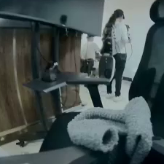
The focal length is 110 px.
[INFO] the point at (143,14) distance to camera: 85.5 inches
[INFO] the point at (138,25) z distance from camera: 91.1 inches
[INFO] the point at (148,2) depth (from camera): 79.4 inches
[INFO] distance between the point at (148,2) and the point at (160,81): 112.4 inches
[INFO] farther from viewpoint the point at (95,16) vs the point at (145,145): the point at (95,16)
[INFO] true distance the point at (143,14) to the point at (138,25): 12.7 inches
[INFO] measured depth of the point at (160,81): 13.5 inches
[INFO] distance camera to the point at (157,116): 12.4 inches
